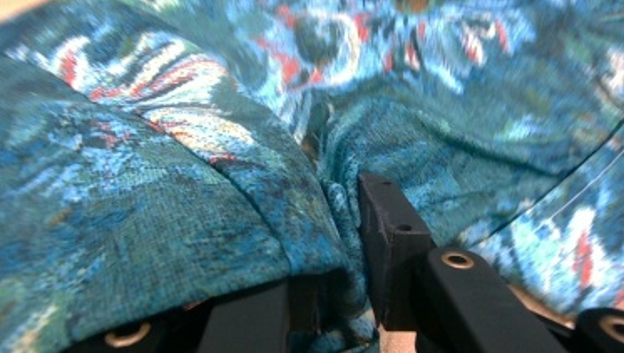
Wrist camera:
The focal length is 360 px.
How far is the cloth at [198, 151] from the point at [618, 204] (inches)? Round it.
approx. 5 in
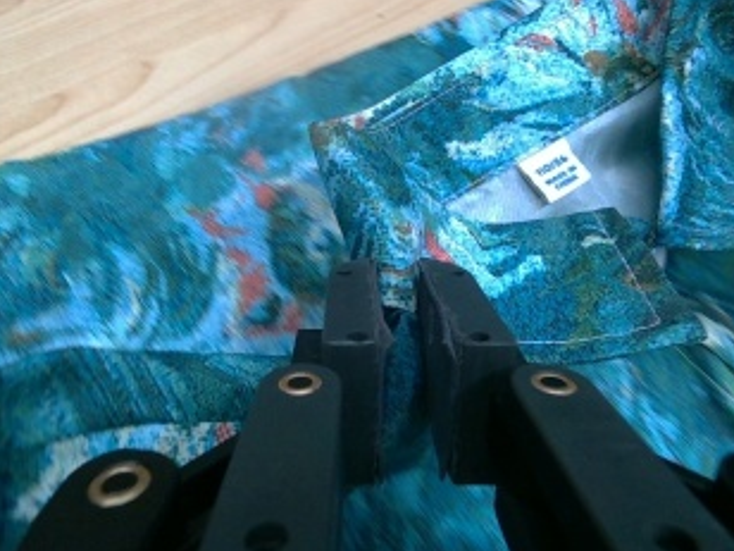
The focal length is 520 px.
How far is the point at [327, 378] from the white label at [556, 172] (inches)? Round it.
approx. 4 in
